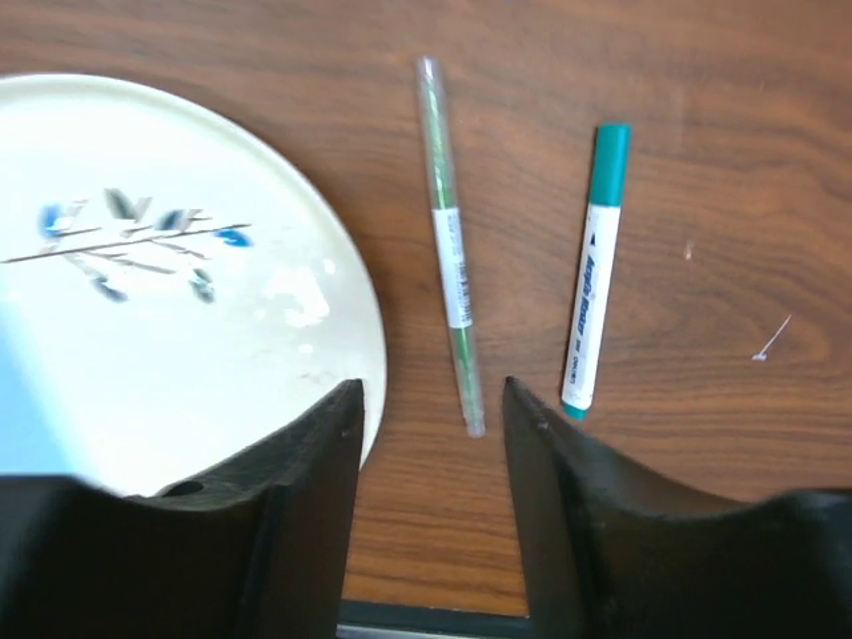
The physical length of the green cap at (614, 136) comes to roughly 3.0cm.
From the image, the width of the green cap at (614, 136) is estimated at 1.2cm.
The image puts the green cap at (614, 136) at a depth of 19.4cm.
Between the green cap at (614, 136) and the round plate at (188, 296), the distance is 17.4cm.
